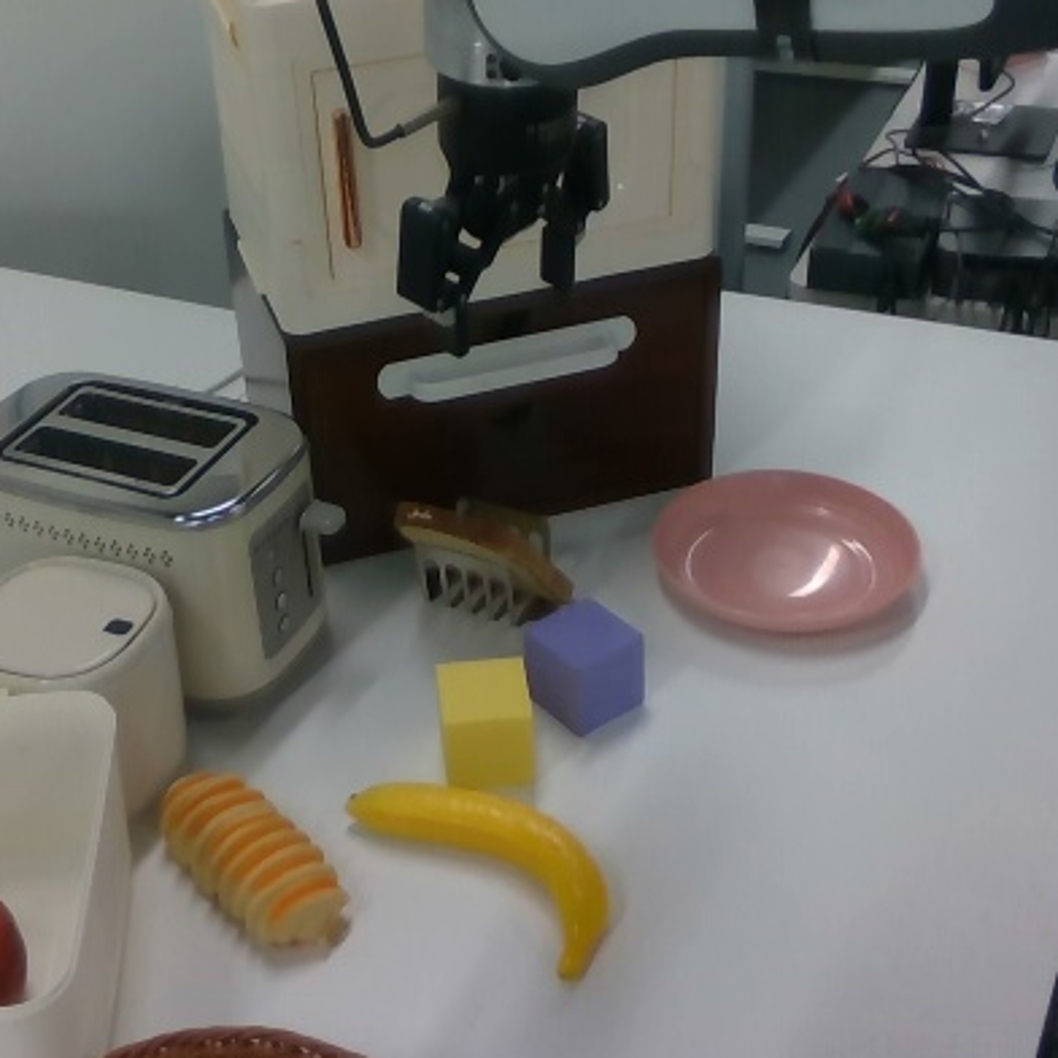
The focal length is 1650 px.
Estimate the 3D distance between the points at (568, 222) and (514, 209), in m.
0.067
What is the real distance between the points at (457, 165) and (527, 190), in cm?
5.2
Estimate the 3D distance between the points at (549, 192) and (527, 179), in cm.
1.5
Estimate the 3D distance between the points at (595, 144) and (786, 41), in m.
0.292
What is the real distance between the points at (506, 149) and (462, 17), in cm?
7.8
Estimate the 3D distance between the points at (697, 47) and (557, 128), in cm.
19.8
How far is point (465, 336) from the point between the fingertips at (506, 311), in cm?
5.0
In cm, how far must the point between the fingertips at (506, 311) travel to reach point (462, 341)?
5.1
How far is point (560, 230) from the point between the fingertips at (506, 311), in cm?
5.7
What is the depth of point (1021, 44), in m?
0.614
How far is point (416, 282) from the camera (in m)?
0.909
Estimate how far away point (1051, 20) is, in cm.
60.3
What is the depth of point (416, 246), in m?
0.890
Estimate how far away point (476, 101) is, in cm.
85.0
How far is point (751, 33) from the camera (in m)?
0.654
